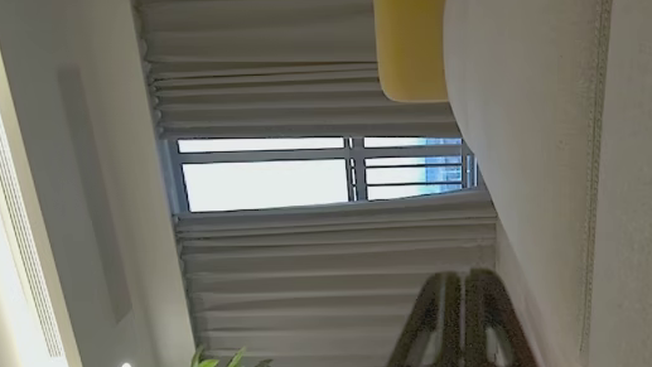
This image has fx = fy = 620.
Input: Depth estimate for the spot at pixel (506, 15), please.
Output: 82 centimetres
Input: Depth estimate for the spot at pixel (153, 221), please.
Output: 405 centimetres
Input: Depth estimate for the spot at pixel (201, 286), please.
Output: 422 centimetres
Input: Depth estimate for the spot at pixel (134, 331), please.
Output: 412 centimetres
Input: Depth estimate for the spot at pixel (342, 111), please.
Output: 380 centimetres
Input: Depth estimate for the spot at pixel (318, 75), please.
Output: 376 centimetres
